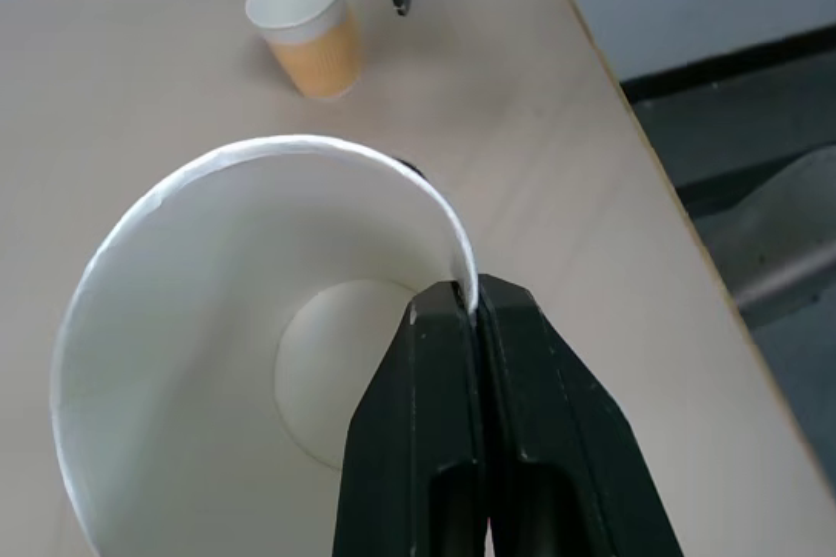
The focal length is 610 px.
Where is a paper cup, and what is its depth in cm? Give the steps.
Position in the image: (297, 6)
Endpoints: (275, 54), (346, 5)
Size in pixels = √((346 − 275)² + (54 − 5)²) = 86 px
Real size ≈ 5.6 cm
Depth = focal length × real size ÷ size in pixels = 610 × 5.6 ÷ 86 = 39.7 cm
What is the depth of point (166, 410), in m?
0.110
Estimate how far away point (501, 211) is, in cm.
37.1
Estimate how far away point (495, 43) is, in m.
0.427
